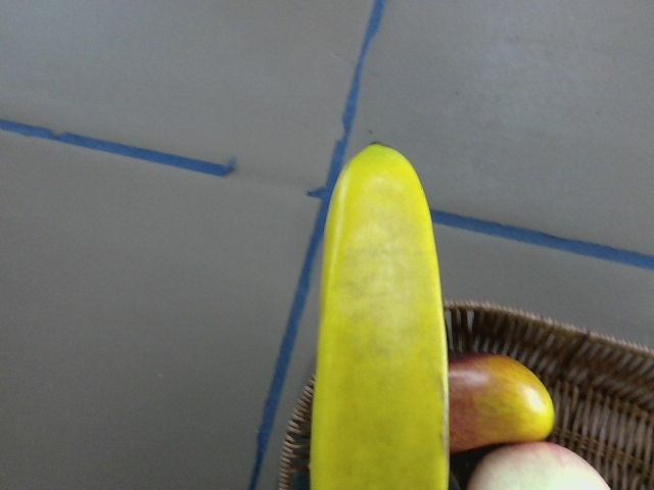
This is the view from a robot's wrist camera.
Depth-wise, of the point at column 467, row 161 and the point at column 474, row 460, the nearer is the point at column 474, row 460.
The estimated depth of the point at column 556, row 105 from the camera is 14.2 inches.
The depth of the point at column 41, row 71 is 17.9 inches.
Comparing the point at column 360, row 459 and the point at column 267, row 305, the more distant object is the point at column 267, row 305.
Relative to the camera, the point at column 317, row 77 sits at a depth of 15.8 inches.
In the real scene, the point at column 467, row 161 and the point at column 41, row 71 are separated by 16.1 inches, point to point.
